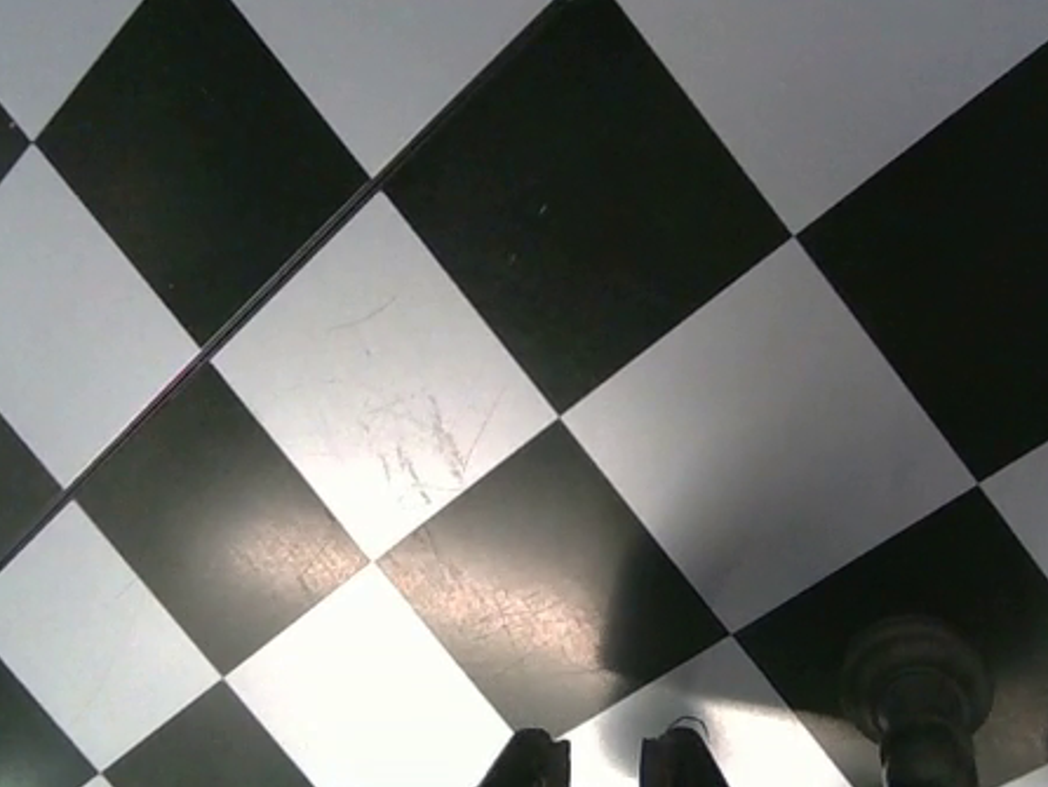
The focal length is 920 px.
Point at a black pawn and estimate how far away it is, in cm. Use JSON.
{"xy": [915, 682], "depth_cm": 9.1}
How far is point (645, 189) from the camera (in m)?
0.093
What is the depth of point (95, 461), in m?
0.121
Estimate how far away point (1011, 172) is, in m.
0.085
